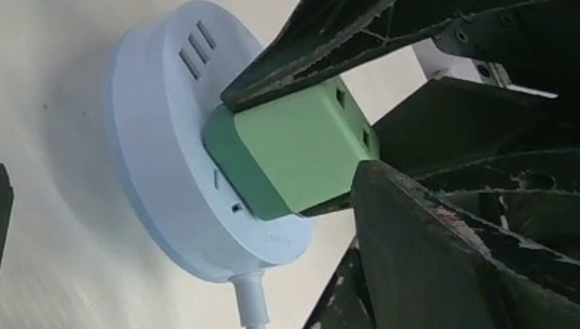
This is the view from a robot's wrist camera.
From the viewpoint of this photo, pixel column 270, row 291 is 34.8 cm away.
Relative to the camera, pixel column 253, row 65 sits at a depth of 21.3 cm.
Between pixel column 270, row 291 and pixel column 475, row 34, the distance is 18.4 cm.
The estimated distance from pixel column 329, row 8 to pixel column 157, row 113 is 6.8 cm.
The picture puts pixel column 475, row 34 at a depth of 21.8 cm.
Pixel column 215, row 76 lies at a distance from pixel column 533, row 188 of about 10.8 cm.
